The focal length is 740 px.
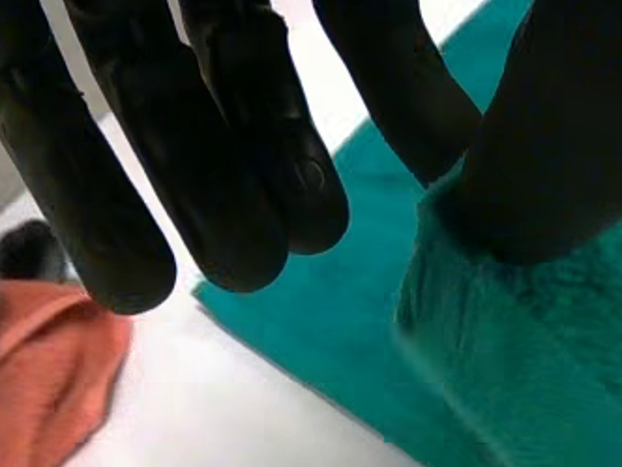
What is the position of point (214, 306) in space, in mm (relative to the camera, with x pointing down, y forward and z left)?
(37, 362, 47)

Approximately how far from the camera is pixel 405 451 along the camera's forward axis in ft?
0.824

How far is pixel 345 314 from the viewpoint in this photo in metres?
0.313

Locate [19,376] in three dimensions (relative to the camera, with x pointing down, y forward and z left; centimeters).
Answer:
(6.8, 34.4, 13.7)

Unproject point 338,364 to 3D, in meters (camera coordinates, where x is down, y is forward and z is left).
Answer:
(0.053, 0.294, -0.011)

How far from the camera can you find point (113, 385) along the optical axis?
36.0 cm

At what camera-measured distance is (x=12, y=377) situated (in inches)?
13.49

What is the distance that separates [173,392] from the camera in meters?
0.332

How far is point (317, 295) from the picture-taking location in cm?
33.0

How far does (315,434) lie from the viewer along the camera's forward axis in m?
0.274

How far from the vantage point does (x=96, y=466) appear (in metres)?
0.322

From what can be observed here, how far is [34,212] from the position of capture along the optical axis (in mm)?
623
